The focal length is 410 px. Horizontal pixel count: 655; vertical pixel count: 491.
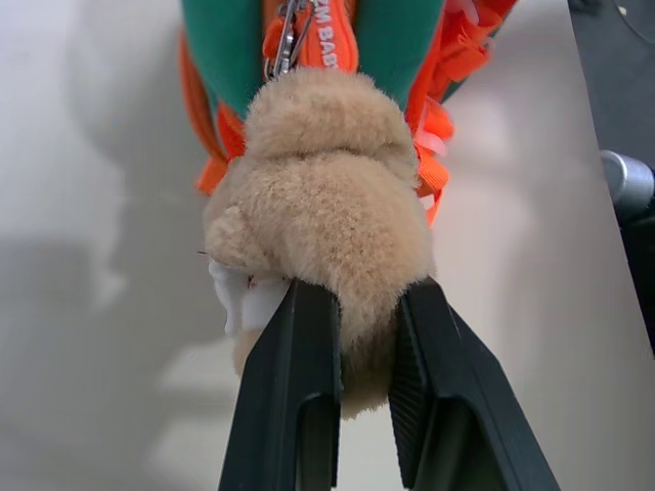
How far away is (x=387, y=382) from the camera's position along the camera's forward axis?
0.252ft

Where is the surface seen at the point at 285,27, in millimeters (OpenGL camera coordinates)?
(-11, 56, -102)

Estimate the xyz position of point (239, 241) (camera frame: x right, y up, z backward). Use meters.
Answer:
(-0.018, 0.001, -0.086)

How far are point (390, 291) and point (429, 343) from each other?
0.042 feet

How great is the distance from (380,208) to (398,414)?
0.039 meters

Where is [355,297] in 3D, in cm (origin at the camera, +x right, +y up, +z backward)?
(0.5, -0.9, -7.3)

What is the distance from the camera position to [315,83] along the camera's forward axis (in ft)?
0.283

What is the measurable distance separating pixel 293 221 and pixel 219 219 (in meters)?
0.021

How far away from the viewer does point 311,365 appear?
0.203ft

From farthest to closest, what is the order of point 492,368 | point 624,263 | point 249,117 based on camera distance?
point 624,263
point 249,117
point 492,368

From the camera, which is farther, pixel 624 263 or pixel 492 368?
pixel 624 263

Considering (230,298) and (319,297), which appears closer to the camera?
(319,297)

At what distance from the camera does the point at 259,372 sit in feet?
0.209

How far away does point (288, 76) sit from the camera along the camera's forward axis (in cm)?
8.8

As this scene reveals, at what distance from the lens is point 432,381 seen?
61mm

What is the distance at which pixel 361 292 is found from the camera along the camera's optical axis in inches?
2.87

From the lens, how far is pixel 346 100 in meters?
0.085

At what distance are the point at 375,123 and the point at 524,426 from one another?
0.209 ft

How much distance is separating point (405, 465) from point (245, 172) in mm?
66

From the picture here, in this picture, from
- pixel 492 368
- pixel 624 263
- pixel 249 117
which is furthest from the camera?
pixel 624 263

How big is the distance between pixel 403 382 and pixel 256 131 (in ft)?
0.193

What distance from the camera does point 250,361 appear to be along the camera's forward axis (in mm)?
65
